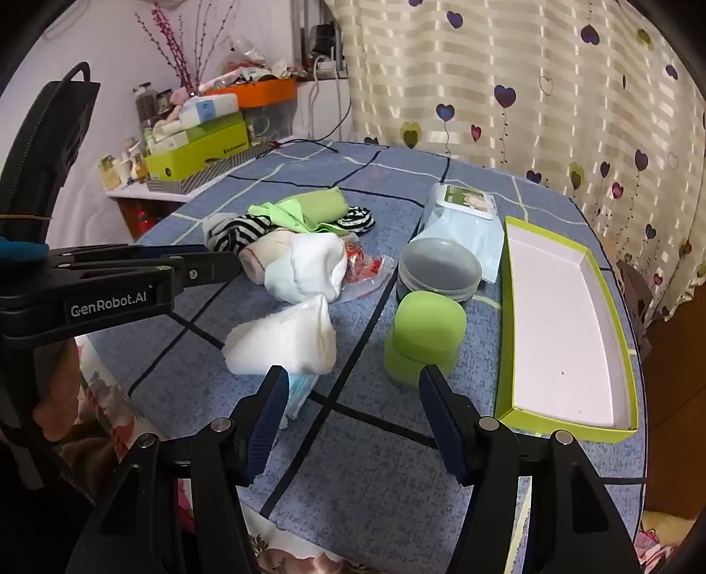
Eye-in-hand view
Which is the more faraway one, the lidded dark jar at x=436, y=270 or the green soft block at x=424, y=339? Tell me briefly.
Answer: The lidded dark jar.
Which is closer to where the photo was taken from, the red-printed plastic bag at x=366, y=270 or the white towel at x=283, y=339? Tell me briefly.
Answer: Looks like the white towel.
The blue mask at x=300, y=393: more than 8.9 centimeters from the lens or not?
Answer: yep
